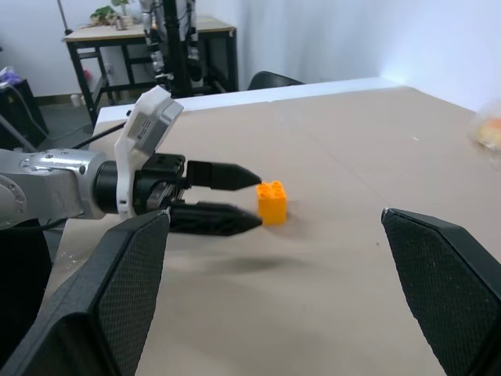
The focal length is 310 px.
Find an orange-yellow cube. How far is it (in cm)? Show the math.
Pixel: (272, 199)
Opposite edges: (271, 183), (272, 224)
Apparent size = √((272 - 271)² + (224 - 183)²) = 41 px
True size ≈ 4.6 cm
Distance = focal length · true size / apparent size = 310 · 4.6 / 41 = 34.8 cm
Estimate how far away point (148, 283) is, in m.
0.08
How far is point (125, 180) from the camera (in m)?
0.23
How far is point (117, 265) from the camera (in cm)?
6.5
